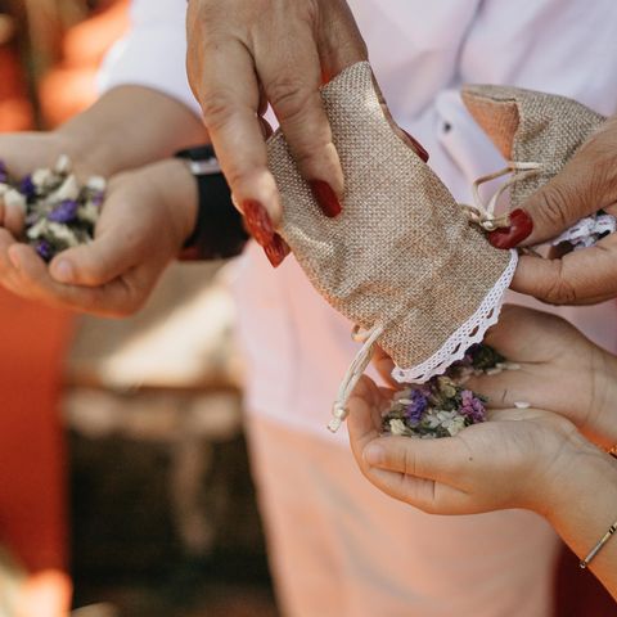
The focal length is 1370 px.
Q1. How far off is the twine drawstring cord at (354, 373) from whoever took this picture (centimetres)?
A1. 58.3 cm

